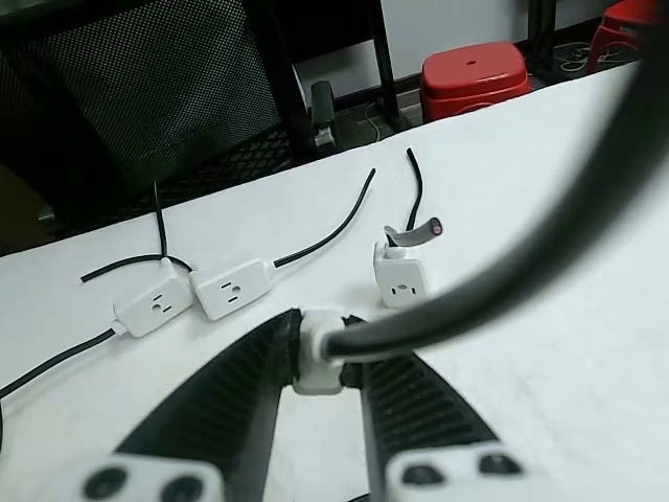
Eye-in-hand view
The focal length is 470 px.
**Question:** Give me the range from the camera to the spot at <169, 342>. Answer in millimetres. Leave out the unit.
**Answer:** 330

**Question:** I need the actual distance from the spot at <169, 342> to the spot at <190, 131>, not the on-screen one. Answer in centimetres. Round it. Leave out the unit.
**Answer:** 39

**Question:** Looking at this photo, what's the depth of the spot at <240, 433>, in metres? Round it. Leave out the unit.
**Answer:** 0.09

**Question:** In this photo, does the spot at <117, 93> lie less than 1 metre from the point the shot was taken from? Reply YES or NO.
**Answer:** YES

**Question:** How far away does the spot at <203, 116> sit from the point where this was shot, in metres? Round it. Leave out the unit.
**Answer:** 0.63

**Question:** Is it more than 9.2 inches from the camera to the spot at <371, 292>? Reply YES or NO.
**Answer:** YES

